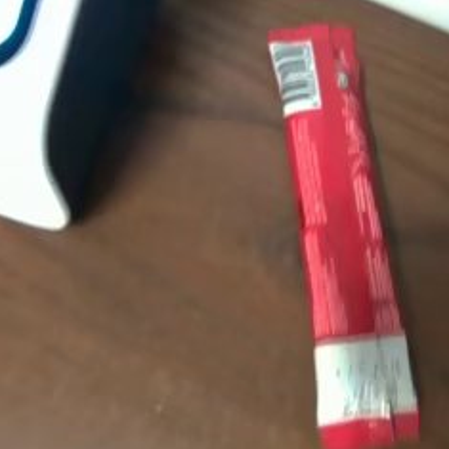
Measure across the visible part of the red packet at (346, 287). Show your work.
Physical size ≈ 15.6 cm
Endpoints: (306, 28), (372, 447)
Apparent size = √((372 − 306)² + (447 − 28)²) = 424 px
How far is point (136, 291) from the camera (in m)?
0.216
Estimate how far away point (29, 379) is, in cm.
20.8
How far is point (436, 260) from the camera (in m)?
0.221
